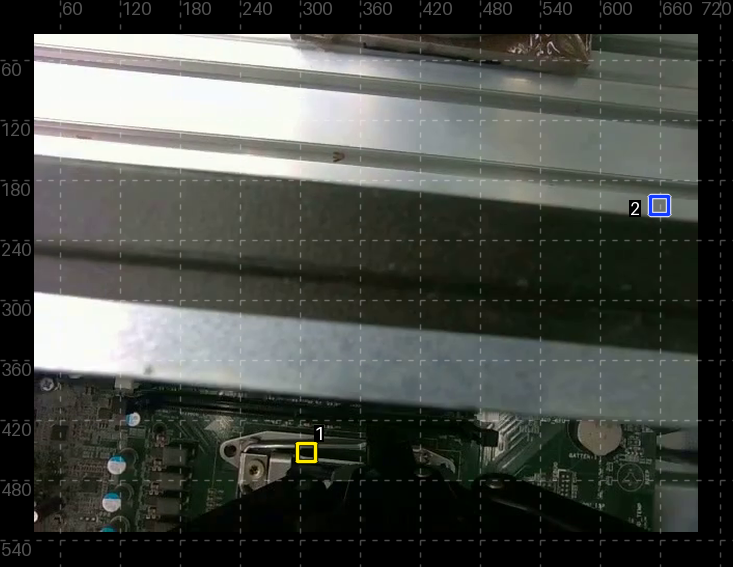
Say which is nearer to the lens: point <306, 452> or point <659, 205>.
point <306, 452>
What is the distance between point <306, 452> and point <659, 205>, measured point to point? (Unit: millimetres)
222
